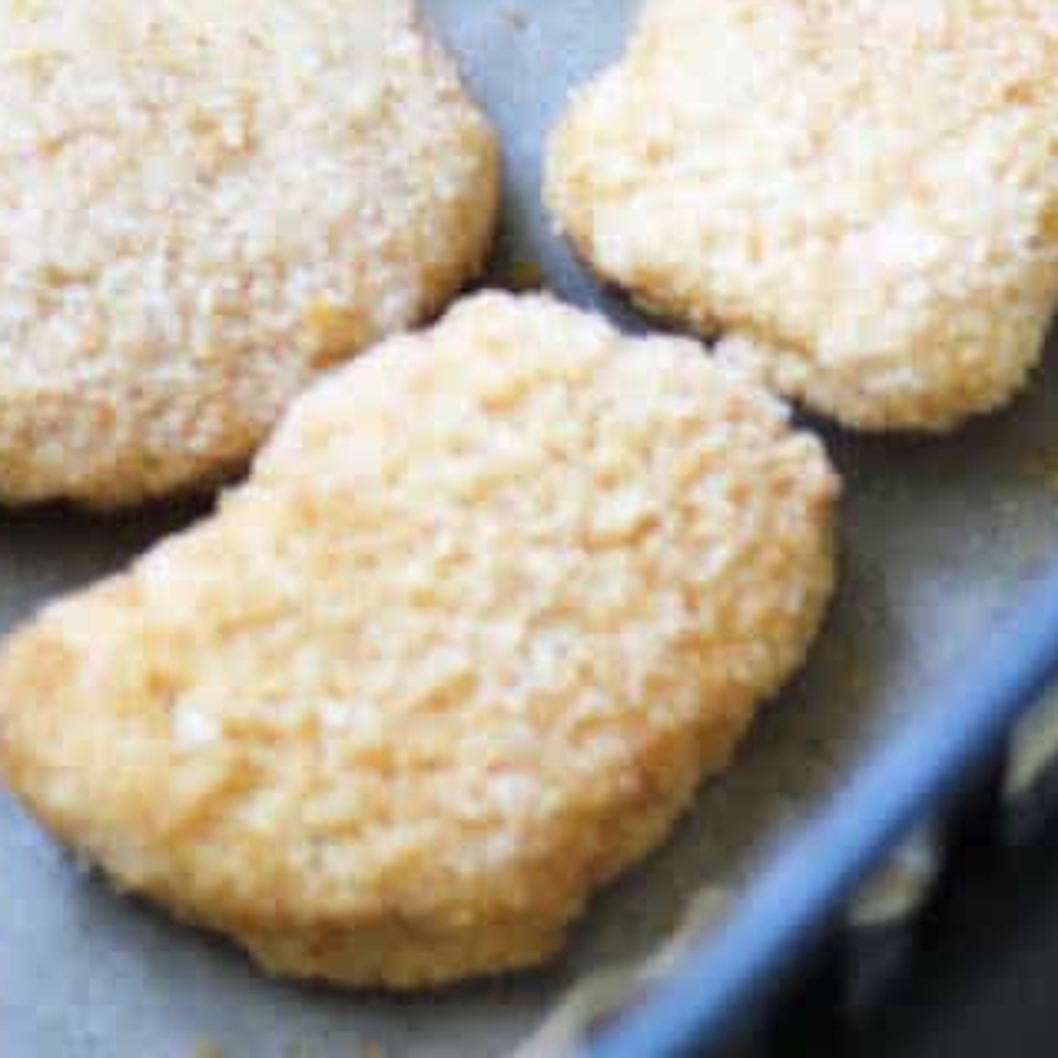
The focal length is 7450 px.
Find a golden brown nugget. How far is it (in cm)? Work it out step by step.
Position in the image: (429, 651)
Endpoints: (81, 850), (804, 436)
Size in the image = √((804 - 81)² + (850 - 436)²) = 833 px
Real size ≈ 5.0 cm
Depth = focal length · real size / size in the image = 7450 · 5.0 / 833 = 44.7 cm
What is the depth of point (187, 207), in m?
0.465
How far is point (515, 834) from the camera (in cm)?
44.1
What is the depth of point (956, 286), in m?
0.461
